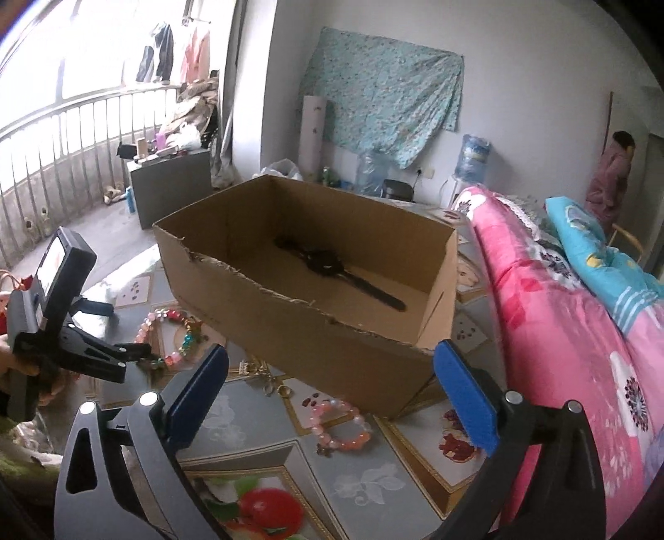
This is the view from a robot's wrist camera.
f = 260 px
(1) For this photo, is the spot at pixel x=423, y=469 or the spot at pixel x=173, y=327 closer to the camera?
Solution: the spot at pixel x=423, y=469
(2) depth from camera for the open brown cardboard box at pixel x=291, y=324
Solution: ~19.0 cm
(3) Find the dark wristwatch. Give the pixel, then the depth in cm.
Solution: x=332, y=266, 38.7 cm
